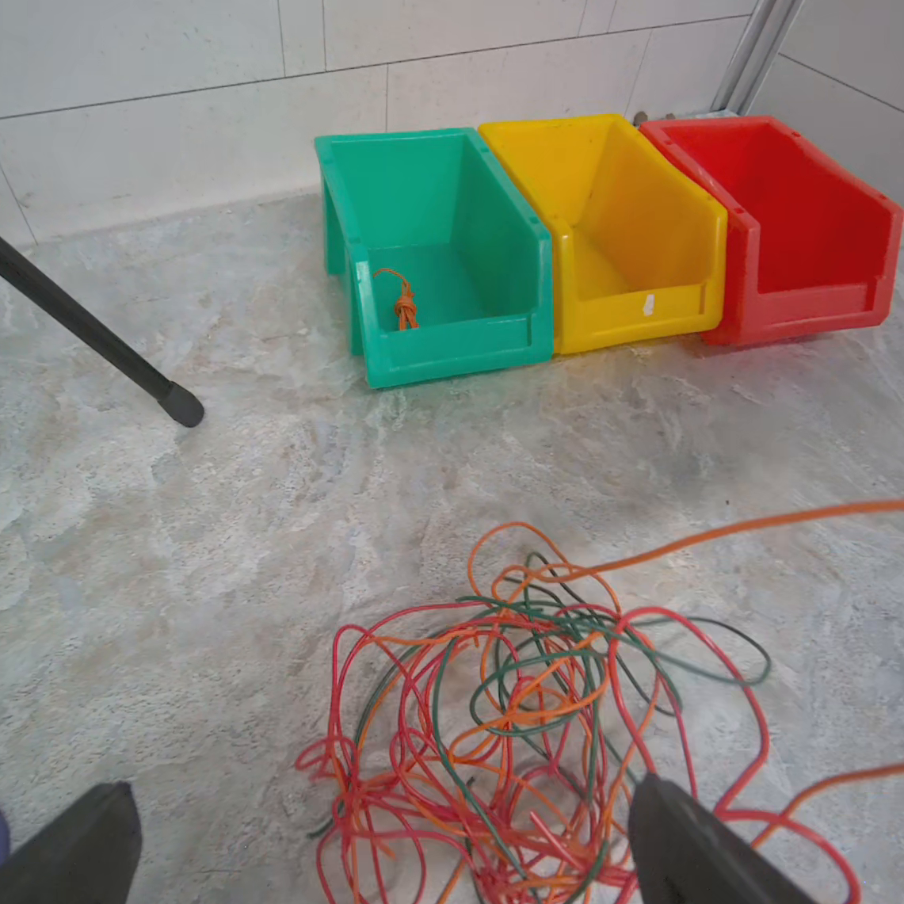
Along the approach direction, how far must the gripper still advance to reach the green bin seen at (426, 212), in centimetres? Around 40.6 cm forward.
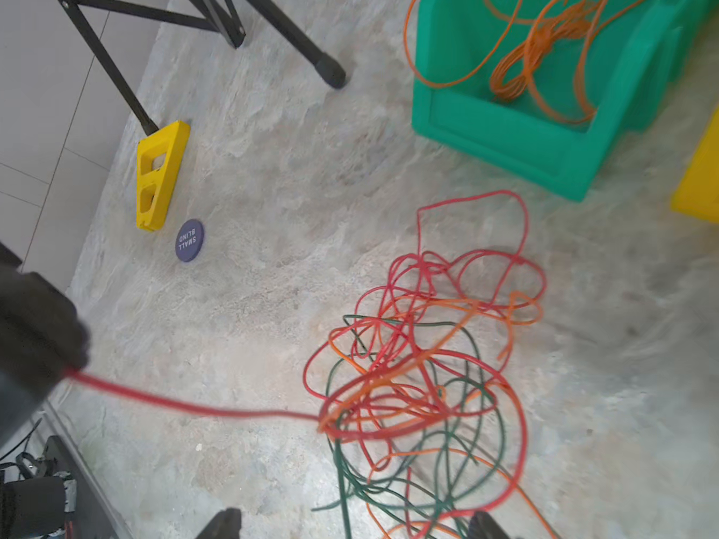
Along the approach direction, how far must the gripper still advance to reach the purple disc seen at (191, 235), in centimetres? Around 36.1 cm forward.
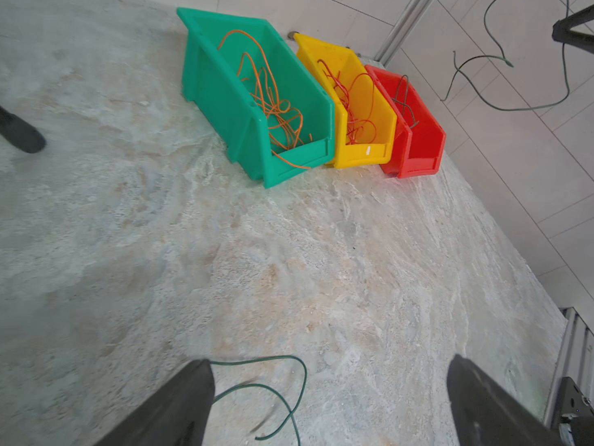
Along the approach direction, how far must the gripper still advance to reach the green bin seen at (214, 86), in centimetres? Around 24.2 cm forward.
